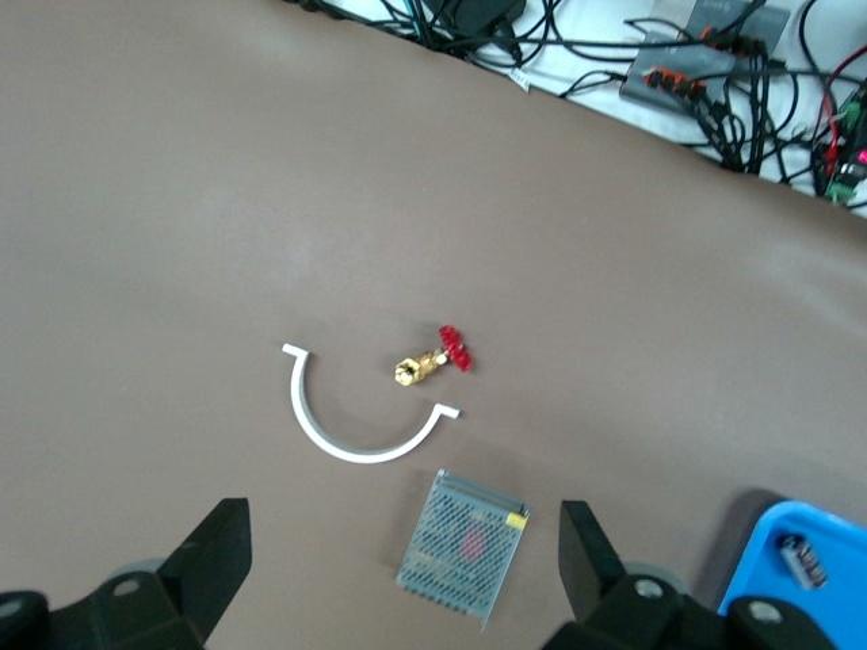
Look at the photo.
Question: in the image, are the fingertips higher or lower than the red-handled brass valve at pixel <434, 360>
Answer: lower

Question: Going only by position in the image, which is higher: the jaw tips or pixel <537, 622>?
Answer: the jaw tips

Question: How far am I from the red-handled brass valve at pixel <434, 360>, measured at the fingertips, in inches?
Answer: 15.0

